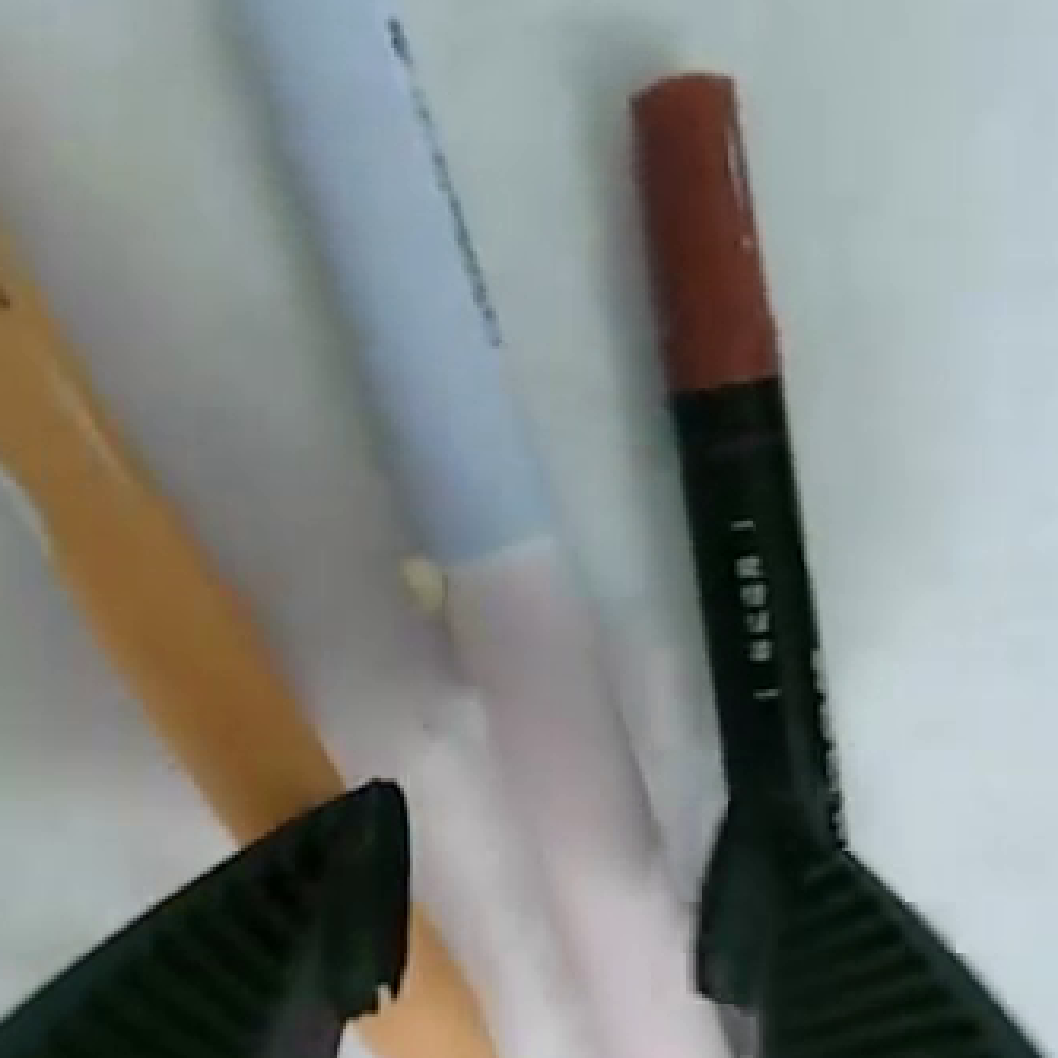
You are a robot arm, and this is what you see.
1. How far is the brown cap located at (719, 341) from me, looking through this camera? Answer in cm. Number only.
12.5
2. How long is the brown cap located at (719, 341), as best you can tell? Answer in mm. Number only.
26
